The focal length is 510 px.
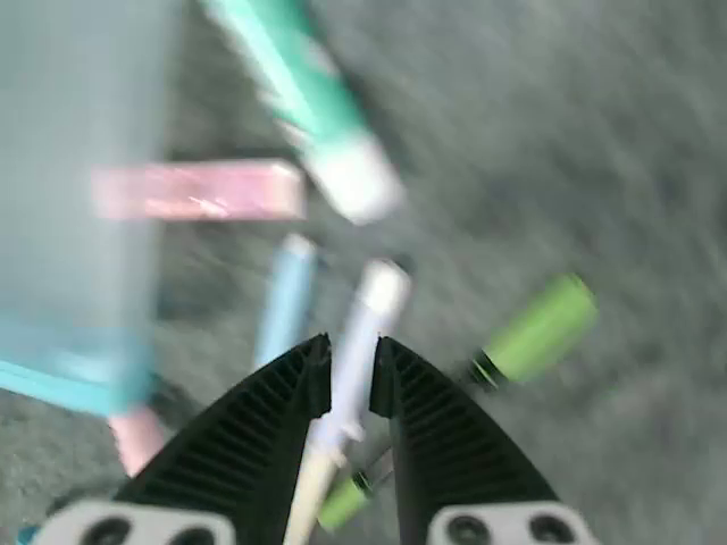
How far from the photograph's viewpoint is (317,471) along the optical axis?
203 millimetres

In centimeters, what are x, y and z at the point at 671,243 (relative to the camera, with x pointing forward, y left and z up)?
(17.4, -10.0, 1.0)

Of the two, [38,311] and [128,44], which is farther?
[38,311]

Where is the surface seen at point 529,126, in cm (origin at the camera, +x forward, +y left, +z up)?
(16.0, -4.9, 4.6)

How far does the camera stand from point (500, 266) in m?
0.18

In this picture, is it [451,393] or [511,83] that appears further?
[511,83]

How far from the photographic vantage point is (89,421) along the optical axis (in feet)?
0.67

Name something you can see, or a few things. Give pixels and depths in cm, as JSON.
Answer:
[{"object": "green marker", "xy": [534, 330], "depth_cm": 18.0}, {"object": "white pen", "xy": [357, 340], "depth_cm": 18.3}]

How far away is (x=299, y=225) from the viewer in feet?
0.56

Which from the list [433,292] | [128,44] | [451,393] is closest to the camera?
[451,393]

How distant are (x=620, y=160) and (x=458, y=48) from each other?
6.3 centimetres

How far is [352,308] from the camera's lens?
183mm

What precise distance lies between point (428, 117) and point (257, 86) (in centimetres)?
5.3

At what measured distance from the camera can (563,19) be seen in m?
0.15

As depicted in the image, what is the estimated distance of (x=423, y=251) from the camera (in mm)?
175

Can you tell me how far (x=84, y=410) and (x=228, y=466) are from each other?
0.14m

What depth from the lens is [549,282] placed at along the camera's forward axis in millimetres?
179

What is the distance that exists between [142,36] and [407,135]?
0.274 ft
